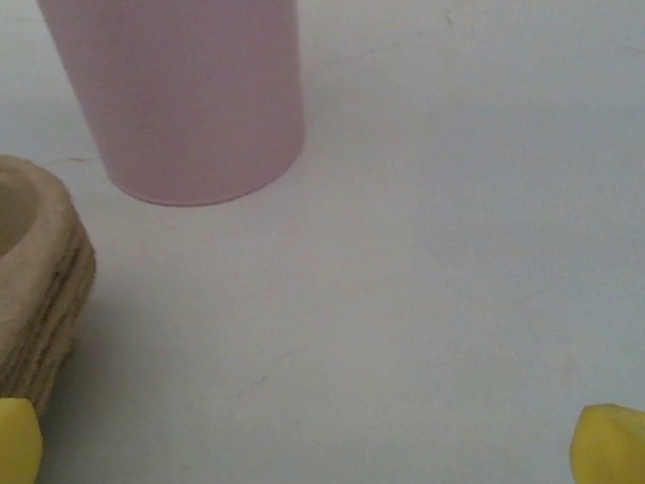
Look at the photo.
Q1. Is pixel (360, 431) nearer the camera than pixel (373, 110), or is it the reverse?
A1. pixel (360, 431)

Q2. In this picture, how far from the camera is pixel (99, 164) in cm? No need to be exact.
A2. approximately 27 centimetres

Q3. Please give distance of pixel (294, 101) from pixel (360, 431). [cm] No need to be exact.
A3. approximately 15 centimetres

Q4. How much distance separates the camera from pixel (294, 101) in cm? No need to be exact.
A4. approximately 25 centimetres

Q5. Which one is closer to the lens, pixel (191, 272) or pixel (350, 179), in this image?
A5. pixel (191, 272)

